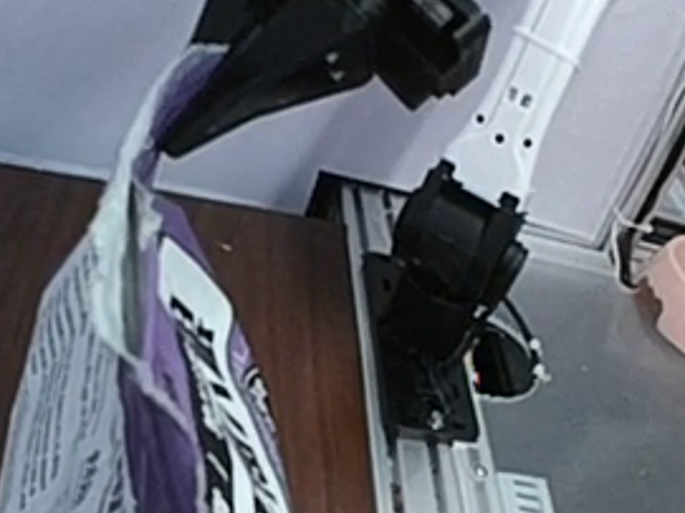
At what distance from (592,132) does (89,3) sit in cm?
47.6

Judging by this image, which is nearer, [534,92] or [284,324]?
[534,92]

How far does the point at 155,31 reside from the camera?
710mm

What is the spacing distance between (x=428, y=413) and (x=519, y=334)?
15.5 cm

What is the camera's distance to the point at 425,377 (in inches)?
23.92

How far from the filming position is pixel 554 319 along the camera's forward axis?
0.74 metres

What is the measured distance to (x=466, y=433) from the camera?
581 millimetres

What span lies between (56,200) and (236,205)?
156mm

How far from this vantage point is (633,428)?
0.65 meters

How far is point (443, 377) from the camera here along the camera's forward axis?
614mm

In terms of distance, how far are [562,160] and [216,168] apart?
1.092 feet

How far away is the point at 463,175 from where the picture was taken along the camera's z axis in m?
0.55

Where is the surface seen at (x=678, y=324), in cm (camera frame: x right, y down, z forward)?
(31.8, 5.8, 76.2)

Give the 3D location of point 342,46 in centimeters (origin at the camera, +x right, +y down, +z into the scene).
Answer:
(0.1, -6.5, 26.0)

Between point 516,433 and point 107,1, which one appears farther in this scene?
point 107,1

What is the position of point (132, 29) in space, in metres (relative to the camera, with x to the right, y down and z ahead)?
(-0.177, -0.200, 0.706)

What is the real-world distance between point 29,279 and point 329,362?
22.8 cm

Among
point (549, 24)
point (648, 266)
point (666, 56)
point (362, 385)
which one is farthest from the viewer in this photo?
point (648, 266)

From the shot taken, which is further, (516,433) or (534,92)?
(516,433)

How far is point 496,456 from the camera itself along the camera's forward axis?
58.0cm

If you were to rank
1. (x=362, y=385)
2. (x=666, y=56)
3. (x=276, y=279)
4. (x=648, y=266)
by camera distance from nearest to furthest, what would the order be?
(x=362, y=385) < (x=276, y=279) < (x=666, y=56) < (x=648, y=266)

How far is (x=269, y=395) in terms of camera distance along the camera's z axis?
566mm

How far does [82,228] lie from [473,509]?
1.207 feet
